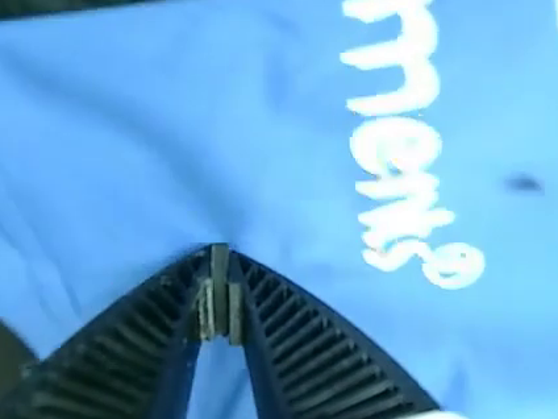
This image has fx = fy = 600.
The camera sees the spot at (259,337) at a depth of 101mm.
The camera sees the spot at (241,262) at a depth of 119mm.
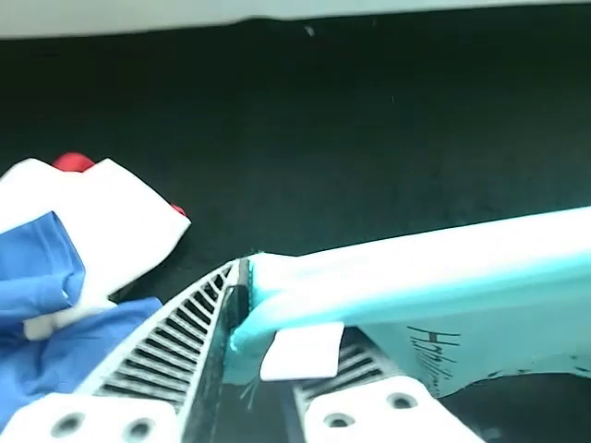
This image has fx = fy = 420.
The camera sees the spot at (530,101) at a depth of 453mm.
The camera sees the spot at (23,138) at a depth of 533mm.
